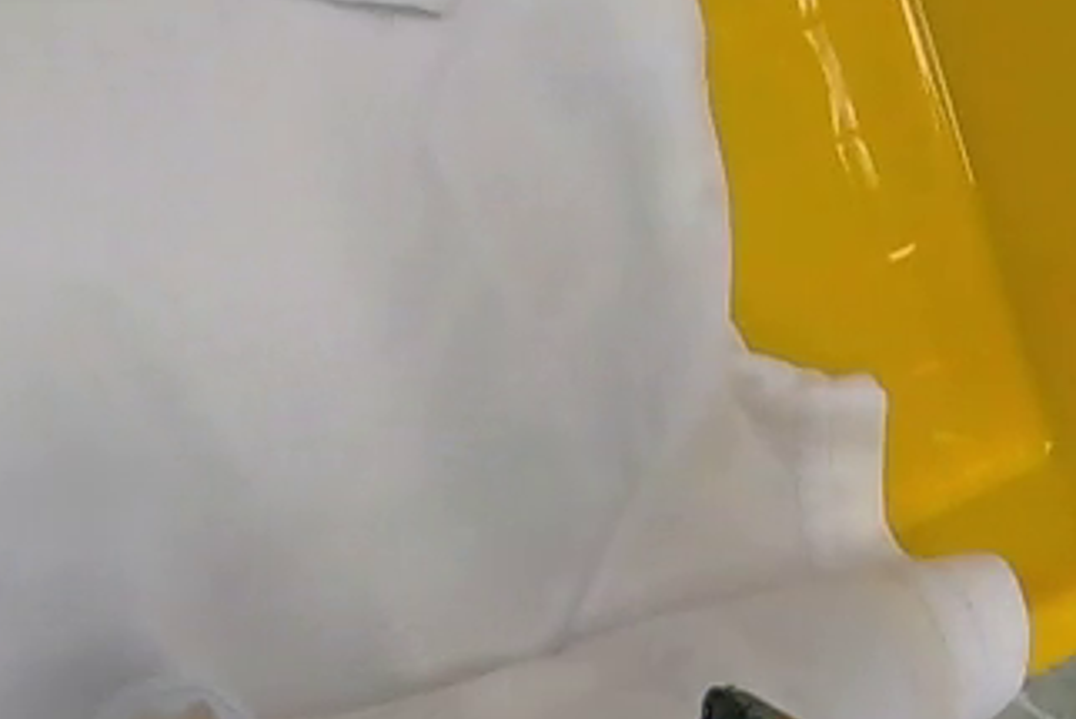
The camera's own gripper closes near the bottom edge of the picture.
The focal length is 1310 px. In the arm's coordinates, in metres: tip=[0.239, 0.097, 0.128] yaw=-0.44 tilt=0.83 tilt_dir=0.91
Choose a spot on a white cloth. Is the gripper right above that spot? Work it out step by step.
White cloth: pixel (208, 356)
Spot straight below the gripper: (214, 602)
Offset right in the picture ≈ -0.001 m
Offset up in the picture ≈ 0.047 m
Picture right, in the arm's axes = (cos(yaw), sin(yaw)) = (cos(-0.44), sin(-0.44)) = (0.905, -0.426)
Picture up, in the arm's axes = (-sin(yaw), cos(yaw)) = (0.426, 0.905)
Move = offset right × picture right + offset up × picture up = -0.001 × (0.905, -0.426) + 0.047 × (0.426, 0.905) = (0.019, 0.043) m
Goal = tip + move = (0.239, 0.097) + (0.019, 0.043) = (0.258, 0.140) m
Distance to move = √(0.019² + 0.043²) = 0.047 m
Lined up (within 0.02 m)? 0.047 ≥ 0.02, so no
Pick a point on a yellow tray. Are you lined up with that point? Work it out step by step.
Yellow tray: pixel (1000, 155)
Spot straight below the gripper: (214, 602)
Offset right in the picture ≈ 0.162 m
Offset up in the picture ≈ 0.093 m
Picture right, in the arm's axes = (cos(yaw), sin(yaw)) = (cos(-0.44), sin(-0.44)) = (0.905, -0.426)
Picture up, in the arm's axes = (-sin(yaw), cos(yaw)) = (0.426, 0.905)
Move = offset right × picture right + offset up × picture up = 0.162 × (0.905, -0.426) + 0.093 × (0.426, 0.905) = (0.186, 0.015) m
Goal = tip + move = (0.239, 0.097) + (0.186, 0.015) = (0.425, 0.112) m
Distance to move = √(0.186² + 0.015²) = 0.187 m
Lined up (within 0.02 m)? 0.187 ≥ 0.02, so no
